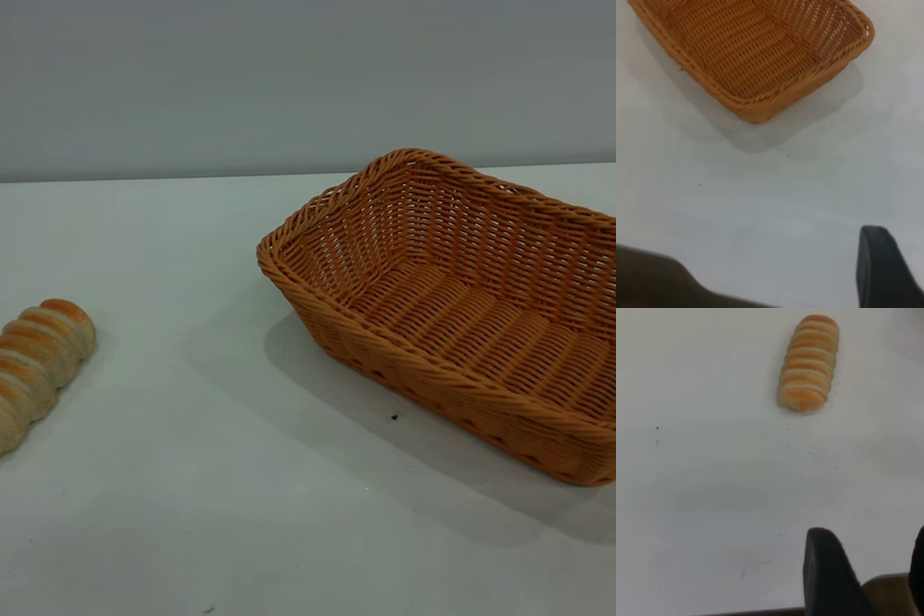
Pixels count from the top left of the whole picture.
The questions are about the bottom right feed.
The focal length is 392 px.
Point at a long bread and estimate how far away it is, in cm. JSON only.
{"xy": [810, 362], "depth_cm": 47.9}
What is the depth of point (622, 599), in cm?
41.1
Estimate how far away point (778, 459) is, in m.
0.474
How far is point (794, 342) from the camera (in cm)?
50.4
